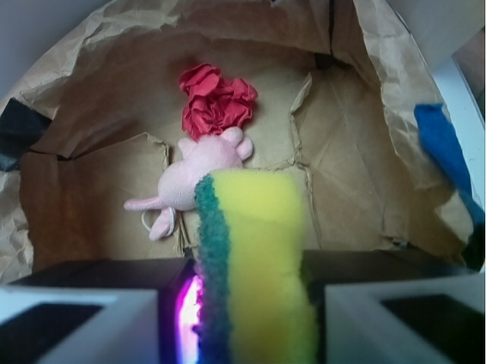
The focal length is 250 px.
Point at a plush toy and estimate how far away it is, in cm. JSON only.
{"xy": [225, 151], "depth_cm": 17.7}
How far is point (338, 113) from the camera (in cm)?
20.0
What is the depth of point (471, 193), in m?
0.08
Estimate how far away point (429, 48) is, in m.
0.19
